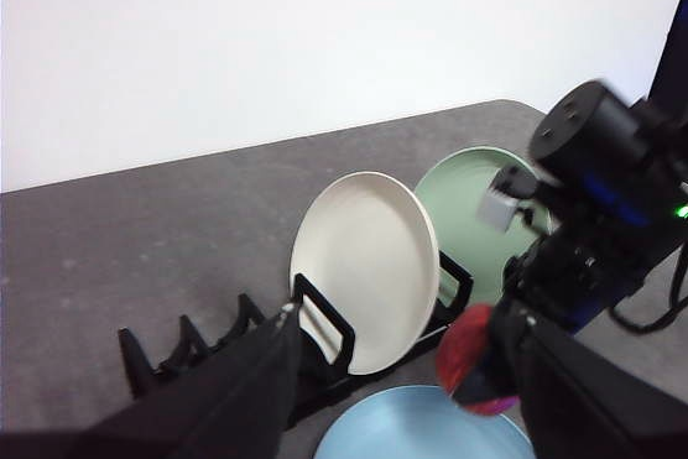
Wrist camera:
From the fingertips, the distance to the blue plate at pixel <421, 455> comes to 41.4 cm.
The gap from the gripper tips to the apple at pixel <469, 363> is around 27.4 cm.
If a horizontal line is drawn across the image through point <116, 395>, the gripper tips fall above it.
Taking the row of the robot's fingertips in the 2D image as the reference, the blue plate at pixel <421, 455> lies below it.
